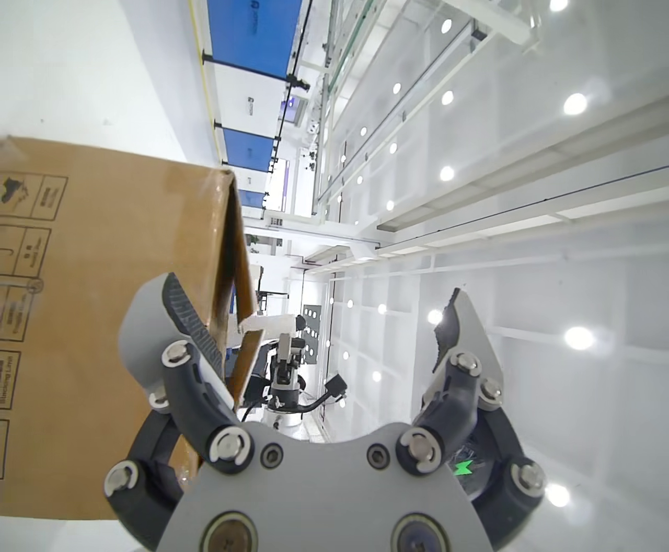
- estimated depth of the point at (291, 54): 271.8cm
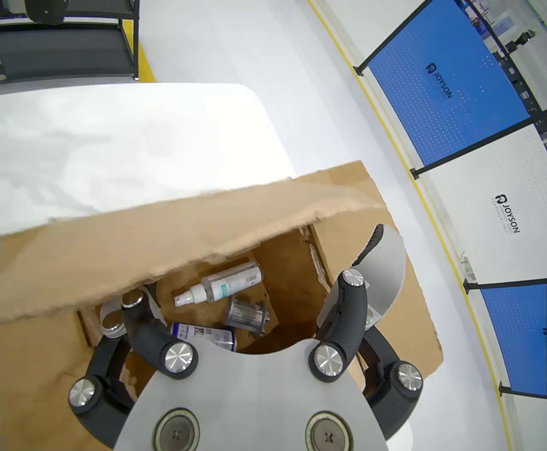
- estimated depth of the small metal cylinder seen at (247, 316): 32.4cm
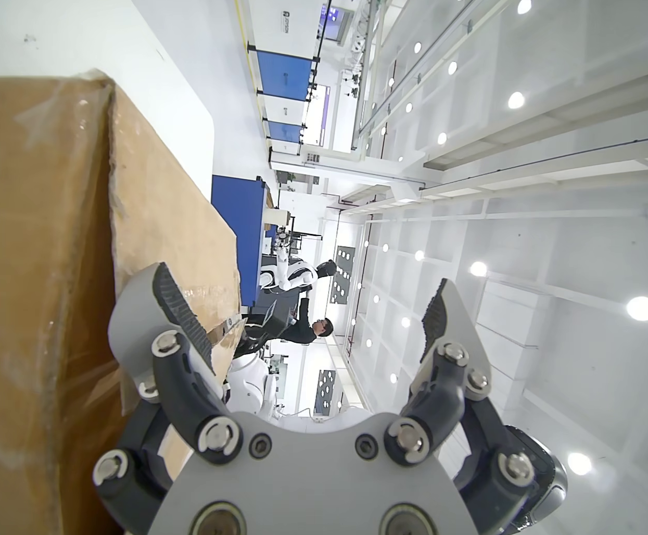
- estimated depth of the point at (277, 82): 404.7cm
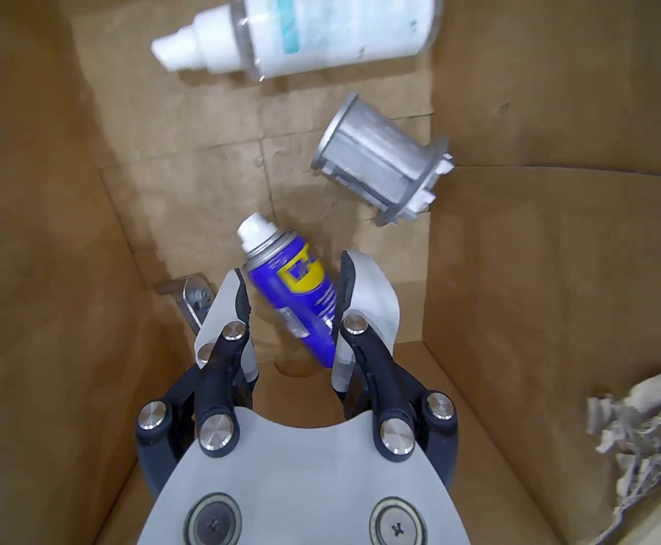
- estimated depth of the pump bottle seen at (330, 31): 10.9cm
